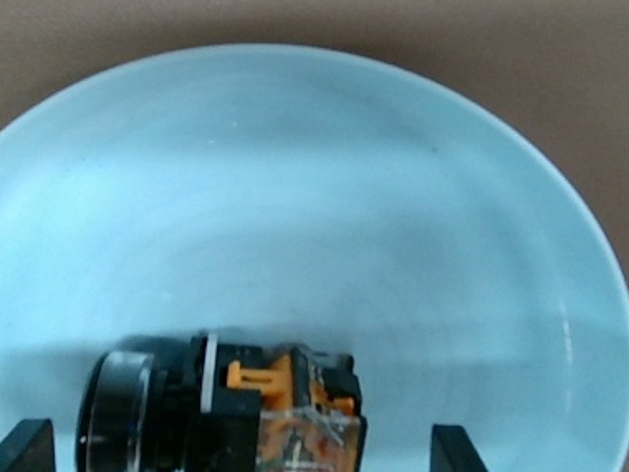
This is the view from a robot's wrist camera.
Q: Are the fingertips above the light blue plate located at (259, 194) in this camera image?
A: No.
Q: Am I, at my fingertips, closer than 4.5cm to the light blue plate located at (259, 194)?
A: No.
